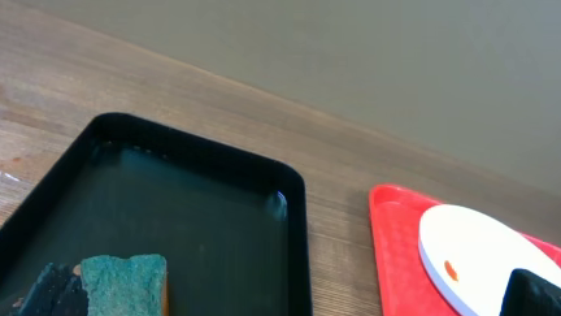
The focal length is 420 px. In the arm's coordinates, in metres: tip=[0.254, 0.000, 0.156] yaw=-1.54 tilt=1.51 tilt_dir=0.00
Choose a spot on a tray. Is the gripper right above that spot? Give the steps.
Tray: pixel (398, 288)
Going straight down, the gripper lands: below the image
Gap right in the image ≈ 0.156 m
Gap up in the image ≈ 0.187 m
Image right, in the arm's axes = (cos(yaw), sin(yaw)) = (cos(-1.54), sin(-1.54)) = (0.031, -1.000)
Image up, in the arm's axes = (-sin(yaw), cos(yaw)) = (1.000, 0.031)
Move = gap right × image right + gap up × image up = 0.156 × (0.031, -1.000) + 0.187 × (1.000, 0.031) = (0.192, -0.150) m
Target = tip + move = (0.254, 0.000) + (0.192, -0.150) = (0.446, -0.150) m
Distance to move = √(0.192² + (-0.150)²) = 0.244 m
Lined up (within 0.02 m)? 0.244 ≥ 0.02, so no
